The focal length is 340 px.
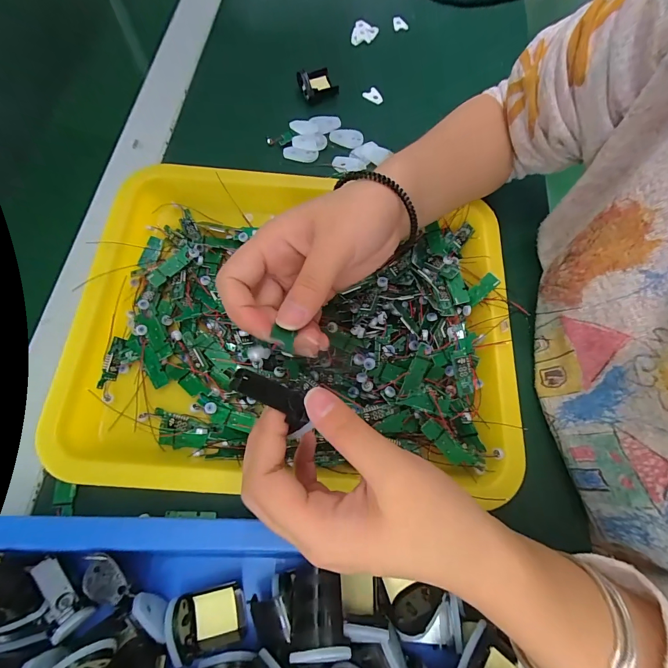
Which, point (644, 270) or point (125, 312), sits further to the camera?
point (125, 312)

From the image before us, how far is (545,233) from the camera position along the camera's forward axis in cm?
29.4

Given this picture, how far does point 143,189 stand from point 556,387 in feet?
1.26

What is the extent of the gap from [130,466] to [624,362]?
1.041 feet

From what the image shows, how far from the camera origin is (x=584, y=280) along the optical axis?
8.86 inches

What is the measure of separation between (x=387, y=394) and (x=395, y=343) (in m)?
0.04

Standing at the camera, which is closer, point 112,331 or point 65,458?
point 65,458

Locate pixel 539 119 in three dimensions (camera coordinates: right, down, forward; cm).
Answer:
(14.3, -14.9, 23.5)

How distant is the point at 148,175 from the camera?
0.30m

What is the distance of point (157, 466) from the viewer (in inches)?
8.77

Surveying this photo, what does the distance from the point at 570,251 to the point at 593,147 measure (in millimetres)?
66

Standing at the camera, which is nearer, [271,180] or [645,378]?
[645,378]

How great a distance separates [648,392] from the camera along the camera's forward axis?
0.19m

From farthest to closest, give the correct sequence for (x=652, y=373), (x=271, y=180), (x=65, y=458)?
(x=271, y=180) > (x=65, y=458) > (x=652, y=373)

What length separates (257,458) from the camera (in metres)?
0.15

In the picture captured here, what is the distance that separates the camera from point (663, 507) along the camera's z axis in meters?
0.19

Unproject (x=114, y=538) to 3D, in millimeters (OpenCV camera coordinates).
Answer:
(-129, 121, 199)

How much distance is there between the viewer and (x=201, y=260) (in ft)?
0.96

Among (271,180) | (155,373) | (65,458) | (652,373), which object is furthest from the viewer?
(271,180)

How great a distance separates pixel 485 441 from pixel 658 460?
0.298 ft

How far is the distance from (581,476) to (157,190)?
16.27 inches

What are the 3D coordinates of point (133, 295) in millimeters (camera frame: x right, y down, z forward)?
(-169, -32, 284)

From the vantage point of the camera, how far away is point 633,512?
20.7 cm
